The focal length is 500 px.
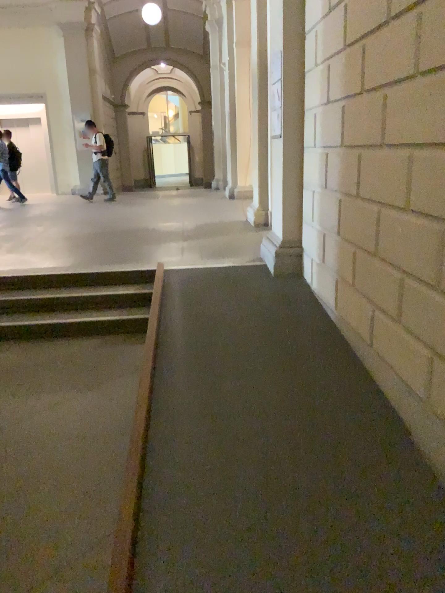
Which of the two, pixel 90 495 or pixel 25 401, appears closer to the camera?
pixel 90 495

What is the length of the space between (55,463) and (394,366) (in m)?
1.74

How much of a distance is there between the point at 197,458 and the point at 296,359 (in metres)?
1.04

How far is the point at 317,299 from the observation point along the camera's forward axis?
12.5ft

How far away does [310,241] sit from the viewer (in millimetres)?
4016

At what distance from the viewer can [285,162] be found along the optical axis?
4496mm

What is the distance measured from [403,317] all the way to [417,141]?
786mm

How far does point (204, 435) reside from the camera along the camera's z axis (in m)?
2.35

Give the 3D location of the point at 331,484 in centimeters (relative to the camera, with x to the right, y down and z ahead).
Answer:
(45, 80, 203)

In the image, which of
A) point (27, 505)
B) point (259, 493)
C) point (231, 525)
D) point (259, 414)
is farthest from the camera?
point (259, 414)

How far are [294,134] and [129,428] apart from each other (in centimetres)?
286

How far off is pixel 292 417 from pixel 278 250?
2374mm

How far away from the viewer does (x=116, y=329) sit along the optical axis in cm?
425

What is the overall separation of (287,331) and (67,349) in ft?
5.74

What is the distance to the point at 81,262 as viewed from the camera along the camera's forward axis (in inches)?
192

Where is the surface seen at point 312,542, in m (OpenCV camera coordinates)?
(0.33, 0.90, 1.77)

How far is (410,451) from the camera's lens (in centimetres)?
220

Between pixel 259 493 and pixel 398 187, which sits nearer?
pixel 259 493

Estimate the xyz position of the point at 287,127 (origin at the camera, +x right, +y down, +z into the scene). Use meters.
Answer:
(0.59, -1.46, 4.45)

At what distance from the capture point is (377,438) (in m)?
2.30

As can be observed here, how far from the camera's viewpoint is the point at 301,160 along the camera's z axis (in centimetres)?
418

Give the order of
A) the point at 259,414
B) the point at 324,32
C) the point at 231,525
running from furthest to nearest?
the point at 324,32 → the point at 259,414 → the point at 231,525

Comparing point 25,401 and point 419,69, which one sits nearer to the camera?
point 419,69
